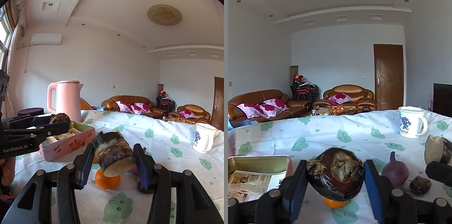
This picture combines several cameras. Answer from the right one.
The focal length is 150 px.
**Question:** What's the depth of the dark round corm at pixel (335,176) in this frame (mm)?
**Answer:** 96mm.

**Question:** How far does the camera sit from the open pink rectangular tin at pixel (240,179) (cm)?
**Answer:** 24.7cm.

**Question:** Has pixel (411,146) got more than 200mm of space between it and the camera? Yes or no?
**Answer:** Yes.

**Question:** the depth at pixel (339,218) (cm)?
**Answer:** 17.7cm.

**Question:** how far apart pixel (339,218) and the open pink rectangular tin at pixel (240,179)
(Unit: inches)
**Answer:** 8.7in.

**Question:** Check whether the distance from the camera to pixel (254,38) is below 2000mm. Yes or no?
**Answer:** No.

